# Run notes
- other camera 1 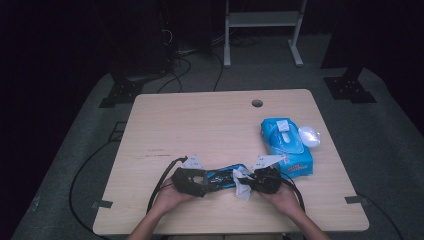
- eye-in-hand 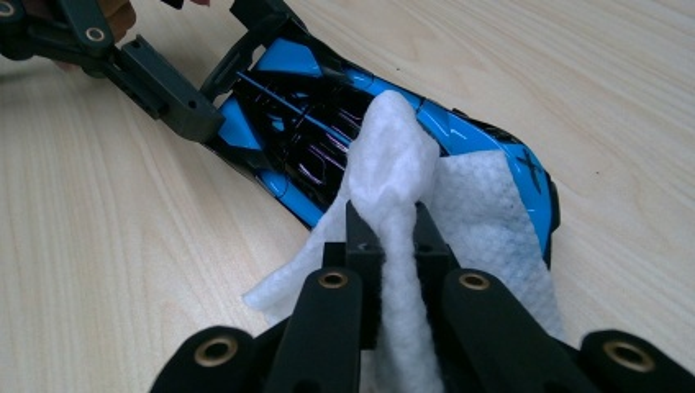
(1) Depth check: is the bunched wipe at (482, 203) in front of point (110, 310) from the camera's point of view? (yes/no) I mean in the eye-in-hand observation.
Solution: Yes
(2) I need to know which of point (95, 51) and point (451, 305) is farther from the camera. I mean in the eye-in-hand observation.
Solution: Point (95, 51)
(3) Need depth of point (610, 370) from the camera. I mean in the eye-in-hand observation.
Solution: 4.9cm
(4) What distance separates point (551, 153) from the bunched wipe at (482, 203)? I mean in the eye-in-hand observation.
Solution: 8.3cm
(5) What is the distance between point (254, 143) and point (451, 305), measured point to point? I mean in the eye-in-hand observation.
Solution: 11.0cm
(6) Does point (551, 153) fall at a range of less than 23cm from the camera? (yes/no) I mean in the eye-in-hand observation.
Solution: Yes
